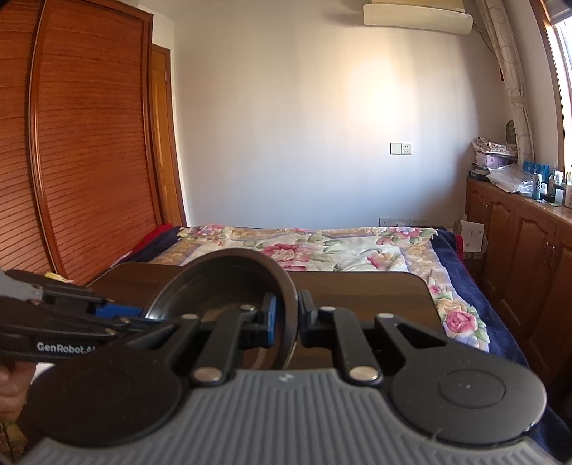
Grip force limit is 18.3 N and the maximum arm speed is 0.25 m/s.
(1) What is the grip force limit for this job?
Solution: 18.3 N
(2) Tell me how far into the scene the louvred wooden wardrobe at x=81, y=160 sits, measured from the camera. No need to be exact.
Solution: Around 836mm
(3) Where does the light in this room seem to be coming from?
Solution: A window on the right
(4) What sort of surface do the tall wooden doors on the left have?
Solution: Horizontal slats
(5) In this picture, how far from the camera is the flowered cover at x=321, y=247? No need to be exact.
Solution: Around 1254mm
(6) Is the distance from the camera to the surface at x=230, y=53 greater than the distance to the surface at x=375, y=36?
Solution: Yes
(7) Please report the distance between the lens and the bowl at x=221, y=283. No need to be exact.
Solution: Around 189mm
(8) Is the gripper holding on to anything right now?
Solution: Yes, it is gripping a dark, rounded bowl by its rim.
